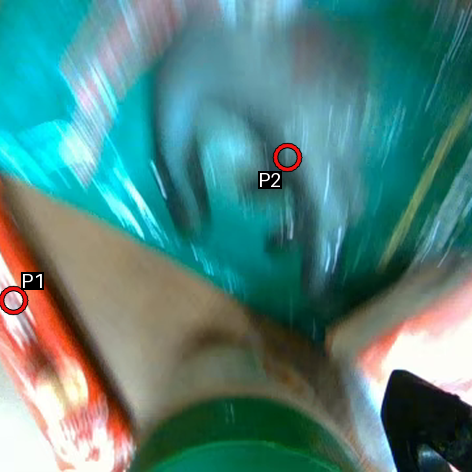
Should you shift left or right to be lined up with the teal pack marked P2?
Right
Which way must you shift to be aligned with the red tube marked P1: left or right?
Left
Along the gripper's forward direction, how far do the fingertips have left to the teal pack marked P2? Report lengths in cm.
~8.8 cm
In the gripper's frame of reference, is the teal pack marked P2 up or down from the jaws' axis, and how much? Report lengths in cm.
3.0 cm up
